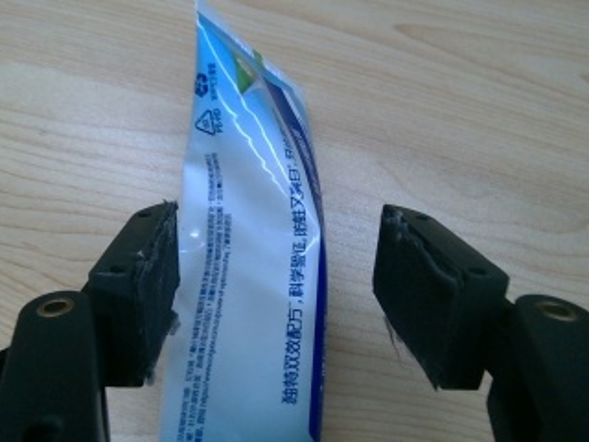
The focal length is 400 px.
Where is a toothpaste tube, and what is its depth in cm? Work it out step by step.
Location: (243, 376)
Opposite edges: (179, 220), (323, 228)
Span in the image = sqrt((323 - 179)^2 + (228 - 220)^2) = 144 px
Real span ≈ 3.7 cm
Distance = focal length * real span / span in the image = 400 * 3.7 / 144 = 10.3 cm
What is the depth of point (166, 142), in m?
0.147
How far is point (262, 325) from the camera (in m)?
0.099
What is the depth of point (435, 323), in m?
0.076
